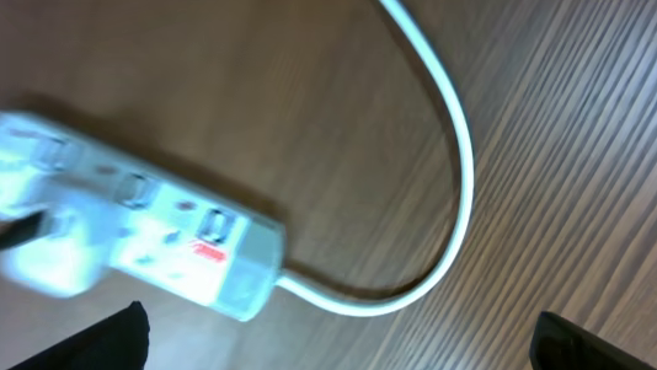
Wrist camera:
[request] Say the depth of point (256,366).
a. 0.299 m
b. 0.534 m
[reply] a. 0.299 m
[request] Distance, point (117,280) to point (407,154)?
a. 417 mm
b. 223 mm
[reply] b. 223 mm
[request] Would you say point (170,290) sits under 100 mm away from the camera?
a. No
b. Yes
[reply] a. No
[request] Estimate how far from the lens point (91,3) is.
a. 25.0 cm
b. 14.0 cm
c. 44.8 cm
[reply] a. 25.0 cm
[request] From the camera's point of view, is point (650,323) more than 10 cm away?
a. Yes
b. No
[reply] a. Yes
